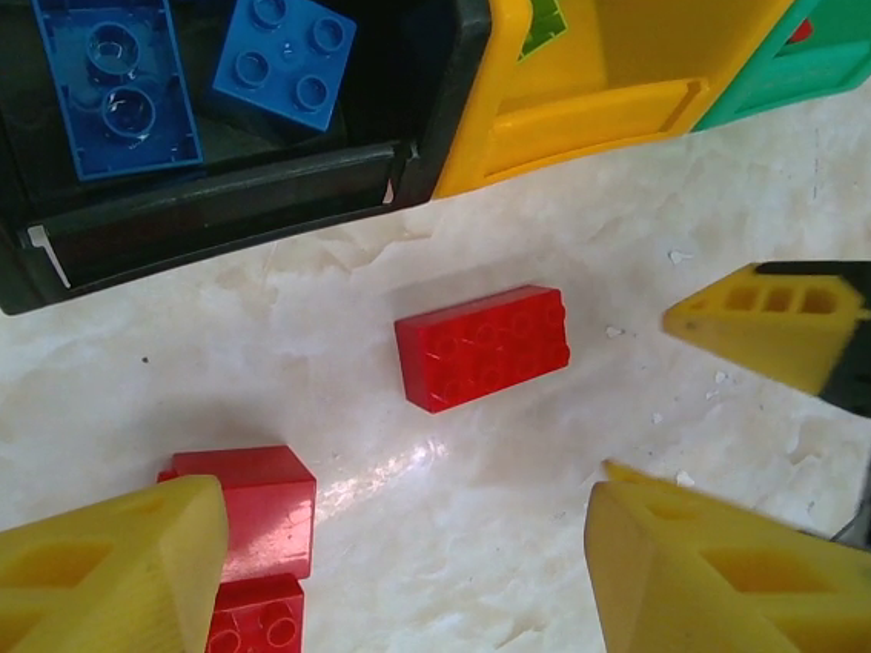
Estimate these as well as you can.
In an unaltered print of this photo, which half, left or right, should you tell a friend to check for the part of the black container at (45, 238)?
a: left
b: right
a: left
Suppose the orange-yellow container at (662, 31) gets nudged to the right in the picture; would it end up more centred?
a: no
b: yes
a: no
